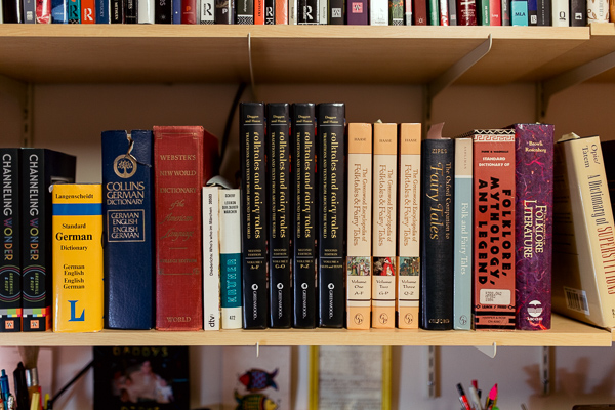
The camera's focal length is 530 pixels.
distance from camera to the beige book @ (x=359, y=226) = 62.3 cm.
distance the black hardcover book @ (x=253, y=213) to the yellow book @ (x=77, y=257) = 20.9 cm.
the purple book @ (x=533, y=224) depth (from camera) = 61.6 cm.
